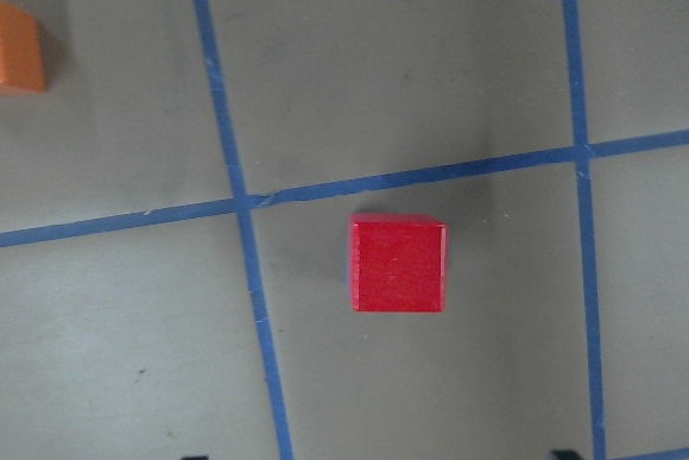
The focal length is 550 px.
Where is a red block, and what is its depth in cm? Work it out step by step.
Location: (398, 251)
Edges: (349, 263), (446, 263)
Span in pixels = 446 - 349 = 97 px
True span ≈ 5.8 cm
Depth = focal length * true span / span in pixels = 550 * 5.8 / 97 = 32.9 cm
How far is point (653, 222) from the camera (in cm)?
41.5
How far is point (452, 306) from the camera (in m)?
0.424
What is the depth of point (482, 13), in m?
0.391
